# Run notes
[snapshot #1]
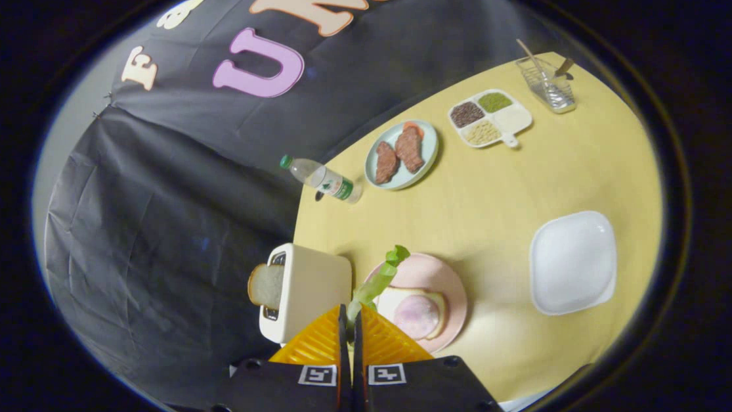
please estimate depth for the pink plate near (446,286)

29.3 centimeters

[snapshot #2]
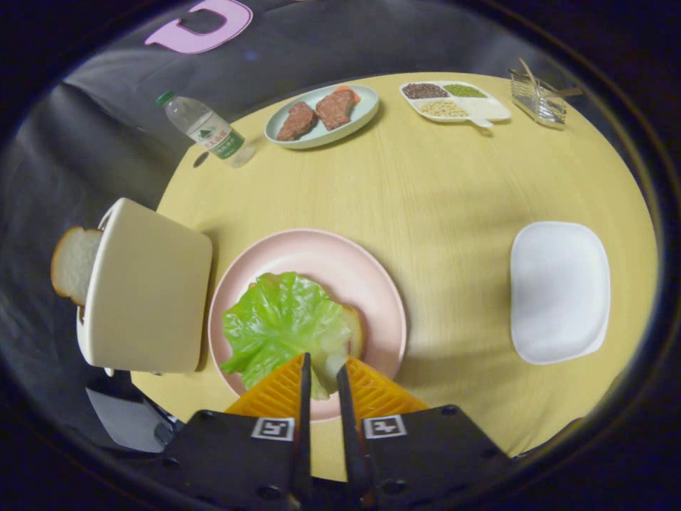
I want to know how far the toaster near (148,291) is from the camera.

19.2 centimeters

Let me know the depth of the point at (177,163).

64.4 centimeters

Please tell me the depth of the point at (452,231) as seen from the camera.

21.3 centimeters

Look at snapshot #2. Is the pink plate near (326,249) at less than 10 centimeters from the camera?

no

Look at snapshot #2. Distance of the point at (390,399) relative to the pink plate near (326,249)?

16.9 centimeters

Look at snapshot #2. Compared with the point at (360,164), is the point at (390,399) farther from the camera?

no

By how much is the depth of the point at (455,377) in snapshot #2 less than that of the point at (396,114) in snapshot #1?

50.7 centimeters

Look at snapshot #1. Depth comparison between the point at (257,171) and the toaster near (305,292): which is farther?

the point at (257,171)

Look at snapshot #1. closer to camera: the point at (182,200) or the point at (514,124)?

the point at (514,124)

